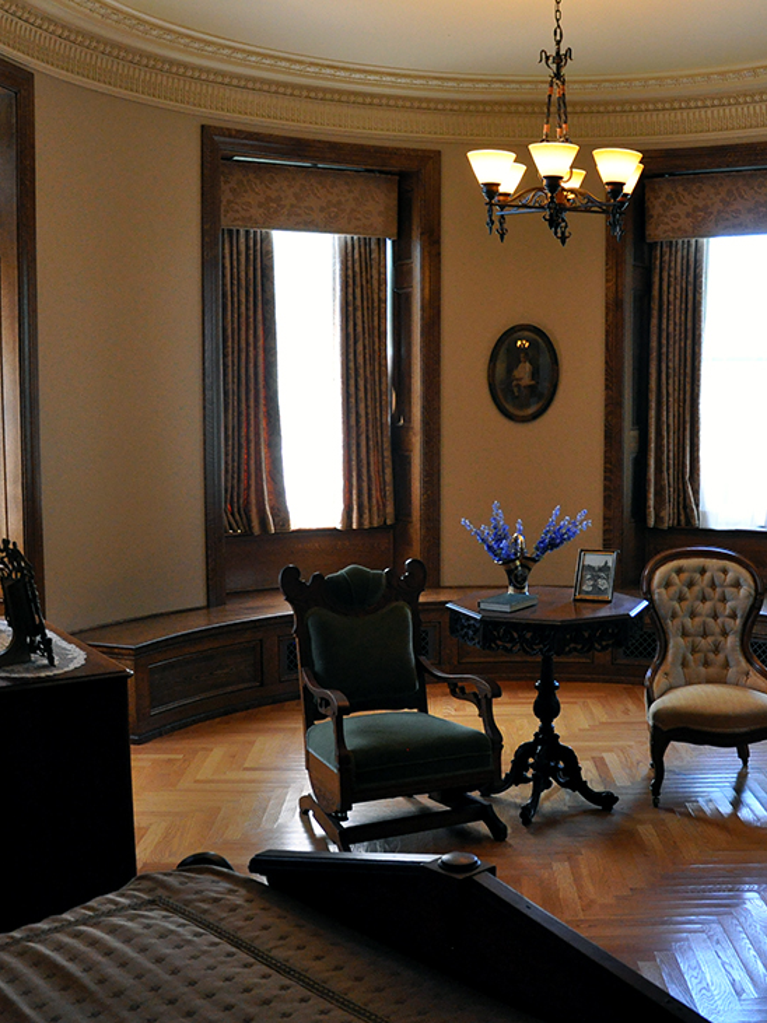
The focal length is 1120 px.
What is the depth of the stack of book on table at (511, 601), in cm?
490.2
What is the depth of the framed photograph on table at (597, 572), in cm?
514.5
